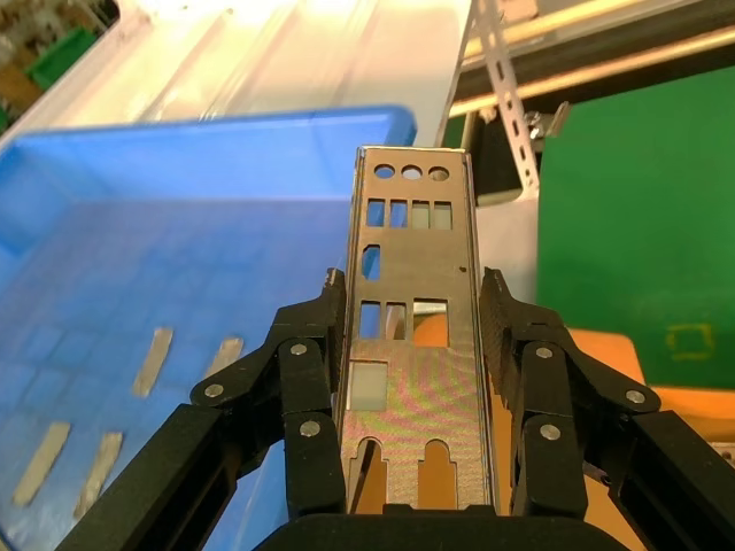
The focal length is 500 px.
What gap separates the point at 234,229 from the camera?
391 mm

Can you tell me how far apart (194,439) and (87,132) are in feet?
1.27

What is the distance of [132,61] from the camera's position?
2.369 ft

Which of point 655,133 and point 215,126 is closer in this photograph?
point 215,126

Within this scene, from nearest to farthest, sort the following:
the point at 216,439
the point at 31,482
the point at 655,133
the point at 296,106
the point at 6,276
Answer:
the point at 216,439, the point at 31,482, the point at 6,276, the point at 296,106, the point at 655,133

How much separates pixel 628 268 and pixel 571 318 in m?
0.09

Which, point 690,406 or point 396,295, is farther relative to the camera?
point 690,406

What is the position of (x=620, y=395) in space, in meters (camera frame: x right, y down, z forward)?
(0.053, 0.025, 0.102)

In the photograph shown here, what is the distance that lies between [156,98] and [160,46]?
0.523 feet

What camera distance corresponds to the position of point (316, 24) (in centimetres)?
62.0

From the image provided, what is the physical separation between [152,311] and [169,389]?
76 mm

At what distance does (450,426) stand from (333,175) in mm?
251

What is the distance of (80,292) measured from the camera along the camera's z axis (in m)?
0.40

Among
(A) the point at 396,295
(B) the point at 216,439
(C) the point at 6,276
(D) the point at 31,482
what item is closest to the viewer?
(B) the point at 216,439

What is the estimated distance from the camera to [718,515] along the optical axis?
2.91 inches

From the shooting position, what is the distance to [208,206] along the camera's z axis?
421 millimetres

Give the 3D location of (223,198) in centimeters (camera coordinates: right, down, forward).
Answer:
(-11.8, -6.4, 41.9)

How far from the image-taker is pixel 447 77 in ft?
1.39

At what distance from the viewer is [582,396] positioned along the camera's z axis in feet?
0.36

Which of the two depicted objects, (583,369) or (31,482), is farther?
(31,482)

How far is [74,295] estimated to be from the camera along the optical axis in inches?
15.53

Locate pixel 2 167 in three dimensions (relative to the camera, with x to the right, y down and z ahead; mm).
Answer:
(-302, -90, 426)

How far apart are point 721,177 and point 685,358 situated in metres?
0.25
